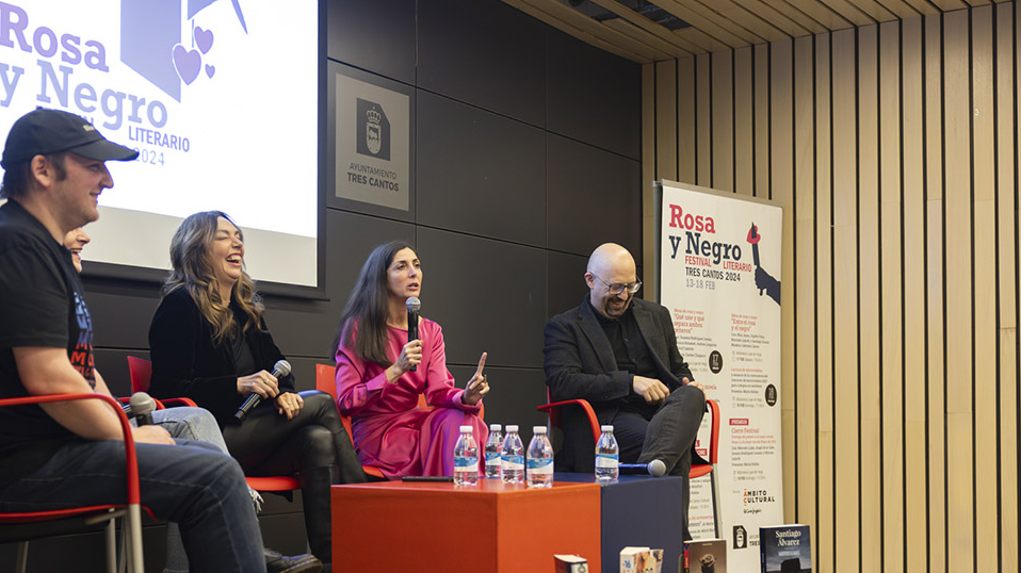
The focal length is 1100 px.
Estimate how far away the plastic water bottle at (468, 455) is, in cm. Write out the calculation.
Edge pixels: (466, 425), (466, 485)
Real span ~ 17.2 cm
Span in pixels = 485 - 425 = 60 px
Depth = focal length * real span / span in pixels = 1100 * 17.2 / 60 = 315.3 cm
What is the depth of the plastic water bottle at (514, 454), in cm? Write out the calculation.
Edge pixels: (513, 424), (512, 483)
Real span ~ 16.6 cm
Span in pixels = sqrt((513 - 512)**2 + (483 - 424)**2) = 59 px
Depth = focal length * real span / span in pixels = 1100 * 16.6 / 59 = 309.5 cm
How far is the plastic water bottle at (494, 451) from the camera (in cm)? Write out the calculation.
Edge pixels: (495, 423), (491, 478)
Real span ~ 15.9 cm
Span in pixels = sqrt((495 - 491)**2 + (478 - 423)**2) = 55 px
Depth = focal length * real span / span in pixels = 1100 * 15.9 / 55 = 318.0 cm
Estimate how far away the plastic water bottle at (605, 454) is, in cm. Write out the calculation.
Edge pixels: (607, 424), (607, 482)
Real span ~ 17.9 cm
Span in pixels = 482 - 424 = 58 px
Depth = focal length * real span / span in pixels = 1100 * 17.9 / 58 = 339.5 cm
